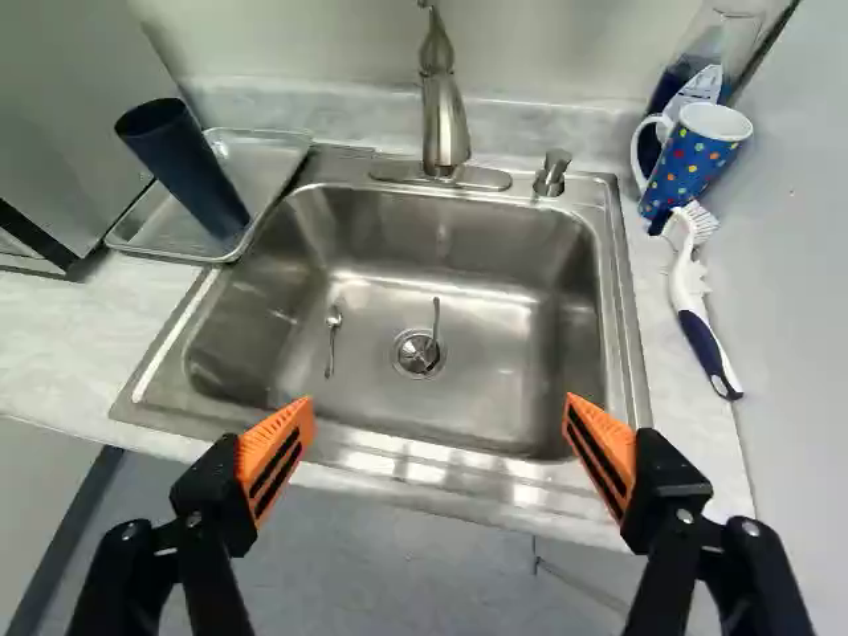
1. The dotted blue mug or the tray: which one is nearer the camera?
dotted blue mug
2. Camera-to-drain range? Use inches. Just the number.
25.2
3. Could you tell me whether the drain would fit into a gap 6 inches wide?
Yes.
